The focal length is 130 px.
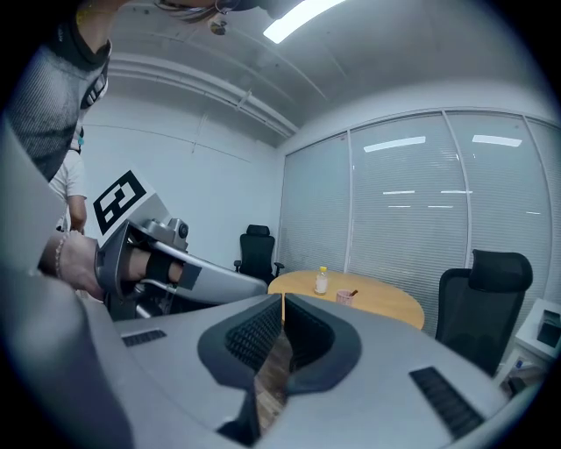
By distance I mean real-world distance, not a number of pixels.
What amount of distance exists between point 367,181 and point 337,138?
76.4 cm

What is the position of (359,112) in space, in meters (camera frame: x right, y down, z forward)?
(0.996, -1.444, 1.232)

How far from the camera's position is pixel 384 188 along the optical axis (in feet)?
3.54

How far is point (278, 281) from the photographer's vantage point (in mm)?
944

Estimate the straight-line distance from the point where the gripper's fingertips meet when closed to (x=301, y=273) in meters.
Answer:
1.17

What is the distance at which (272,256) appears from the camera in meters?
2.14

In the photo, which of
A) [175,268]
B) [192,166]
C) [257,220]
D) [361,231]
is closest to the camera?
[175,268]

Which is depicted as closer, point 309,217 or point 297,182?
point 309,217

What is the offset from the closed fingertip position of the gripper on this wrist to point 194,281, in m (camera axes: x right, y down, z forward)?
(-0.076, -0.001, 0.001)

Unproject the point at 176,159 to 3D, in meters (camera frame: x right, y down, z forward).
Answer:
(-1.387, -0.885, 1.372)

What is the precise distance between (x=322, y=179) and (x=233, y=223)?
1.41 meters

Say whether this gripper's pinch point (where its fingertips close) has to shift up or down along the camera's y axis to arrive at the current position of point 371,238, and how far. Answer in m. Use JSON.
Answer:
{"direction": "down", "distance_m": 0.066}

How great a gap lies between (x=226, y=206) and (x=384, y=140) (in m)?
2.16

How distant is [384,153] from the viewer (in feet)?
3.49

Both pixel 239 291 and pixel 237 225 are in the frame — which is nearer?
pixel 239 291

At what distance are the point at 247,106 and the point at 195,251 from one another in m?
2.19

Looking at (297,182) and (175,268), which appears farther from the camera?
(297,182)

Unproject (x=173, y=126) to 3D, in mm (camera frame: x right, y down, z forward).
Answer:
(-1488, -1376, 1270)

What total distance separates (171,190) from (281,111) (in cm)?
235.6

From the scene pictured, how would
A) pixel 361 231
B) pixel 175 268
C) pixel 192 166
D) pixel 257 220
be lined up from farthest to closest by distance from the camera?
pixel 257 220
pixel 192 166
pixel 361 231
pixel 175 268

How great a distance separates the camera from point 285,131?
6.672 ft

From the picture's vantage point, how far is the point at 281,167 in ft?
7.33

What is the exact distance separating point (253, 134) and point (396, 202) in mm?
2368

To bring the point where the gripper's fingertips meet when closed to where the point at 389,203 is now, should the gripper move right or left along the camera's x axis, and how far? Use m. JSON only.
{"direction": "right", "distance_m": 1.030}

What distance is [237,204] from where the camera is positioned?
1961 millimetres

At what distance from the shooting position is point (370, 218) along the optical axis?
1176 mm

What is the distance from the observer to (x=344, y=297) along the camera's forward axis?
0.55 meters
